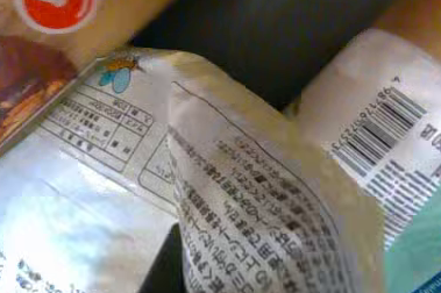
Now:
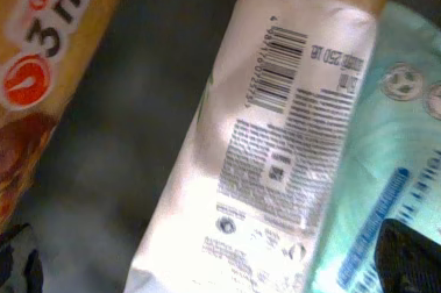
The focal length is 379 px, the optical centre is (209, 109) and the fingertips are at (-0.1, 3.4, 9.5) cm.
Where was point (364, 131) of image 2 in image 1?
[424, 216]
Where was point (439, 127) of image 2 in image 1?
out of view
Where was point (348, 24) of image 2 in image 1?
out of view
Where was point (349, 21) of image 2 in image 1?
out of view
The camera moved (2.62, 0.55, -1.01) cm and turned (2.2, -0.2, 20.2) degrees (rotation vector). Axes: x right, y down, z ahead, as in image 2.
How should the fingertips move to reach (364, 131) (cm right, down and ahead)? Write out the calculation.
In image 1: (424, 216)
Lens distortion: small
Corrected for the turn = (424, 216) rotated by (-2.2, 0.2, -20.2) degrees = (454, 150)
Shift in x = 454 - 364 = 90 px
Pixels from centre = 454 - 209 = 245 px
Depth = (focal length · move right - pixels from centre · move ahead) / shift = (379 · 2.62 - 245 · (-1.01)) / 90 = (992.98 - (-247.45)) / 90 = 1240.43 / 90 = 13.8 cm
Right of the camera = (x - centre x) · depth / focal length = (364 - 209) · 13.8 / 379 = 5.6 cm
Down from the camera = (y - centre y) · depth / focal length = (131 - 109) · 13.8 / 379 = 0.8 cm
Offset = (right, down, depth) - fingertips = (5.6, 0.8, 13.8) - (-0.1, 3.4, 9.5) = (5.7, -2.6, 4.3) cm
Between the fingers? no
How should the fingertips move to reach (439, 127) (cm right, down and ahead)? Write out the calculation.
In image 1: out of view, so can't triangulate
Depth ≈ 12.6 cm
Right of the camera = (x - centre x) · depth / focal length = (439 - 209) · 12.6 / 379 = 7.6 cm
Down from the camera = (y - centre y) · depth / focal length = (127 - 109) · 12.6 / 379 = 0.6 cm
Offset = (right, down, depth) - fingertips = (7.6, 0.6, 12.6) - (-0.1, 3.4, 9.5) = (7.7, -2.8, 3.1) cm
Between the fingers? no
